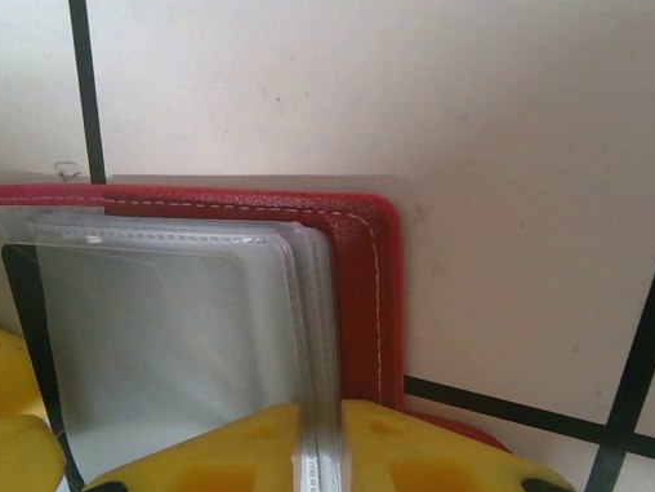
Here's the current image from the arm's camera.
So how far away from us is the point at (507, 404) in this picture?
3.4 inches
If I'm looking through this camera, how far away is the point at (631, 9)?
2.5 inches
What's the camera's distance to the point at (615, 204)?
2.8 inches
